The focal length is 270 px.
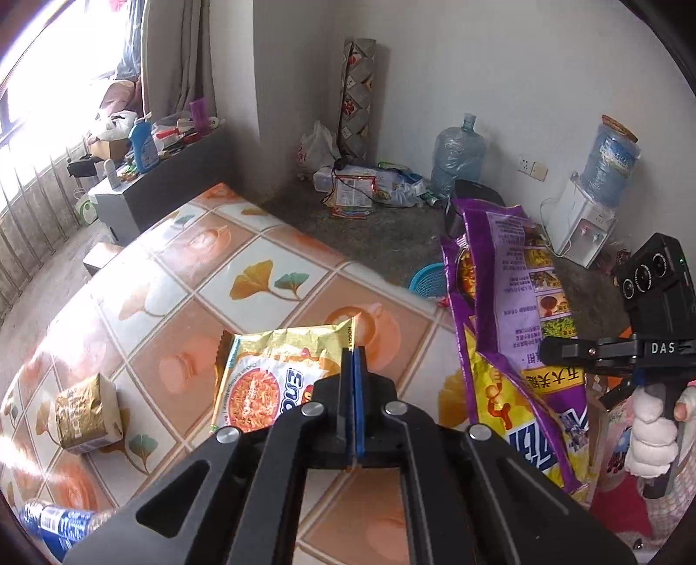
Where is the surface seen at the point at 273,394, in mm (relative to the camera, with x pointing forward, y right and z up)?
(128, -39, -52)

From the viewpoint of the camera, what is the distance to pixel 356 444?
0.227 feet

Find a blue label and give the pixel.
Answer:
[57,522]

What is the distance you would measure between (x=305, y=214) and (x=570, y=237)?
4.333 ft

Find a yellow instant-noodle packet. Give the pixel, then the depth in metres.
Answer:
[279, 374], 0.135 metres

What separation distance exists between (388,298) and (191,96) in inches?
52.90

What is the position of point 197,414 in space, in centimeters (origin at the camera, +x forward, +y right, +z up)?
(15.7, -10.9, -8.8)

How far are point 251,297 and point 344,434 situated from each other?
0.18 meters

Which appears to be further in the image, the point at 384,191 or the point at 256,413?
the point at 384,191

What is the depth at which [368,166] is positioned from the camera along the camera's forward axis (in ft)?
4.19

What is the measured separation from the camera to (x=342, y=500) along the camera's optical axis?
12.8cm

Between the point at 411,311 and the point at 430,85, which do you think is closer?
the point at 411,311

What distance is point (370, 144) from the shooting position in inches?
55.02

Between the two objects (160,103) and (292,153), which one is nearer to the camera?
(160,103)

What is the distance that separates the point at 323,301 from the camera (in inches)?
8.82

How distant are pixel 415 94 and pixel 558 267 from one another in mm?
1141

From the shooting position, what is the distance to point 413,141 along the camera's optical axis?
128.3cm

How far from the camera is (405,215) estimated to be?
1165mm

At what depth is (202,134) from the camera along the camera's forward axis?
0.81m
